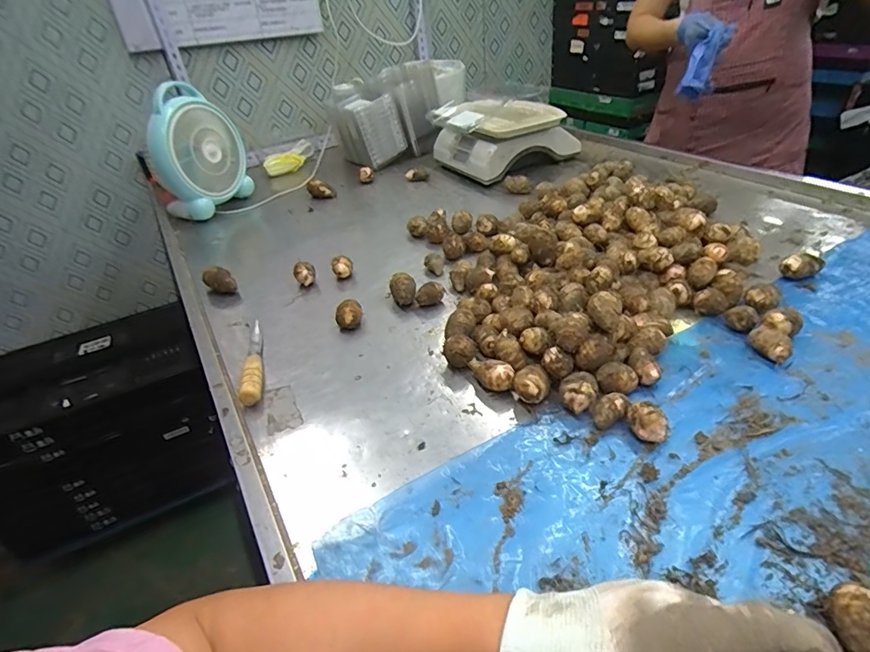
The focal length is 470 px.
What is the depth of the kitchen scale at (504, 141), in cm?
114.4
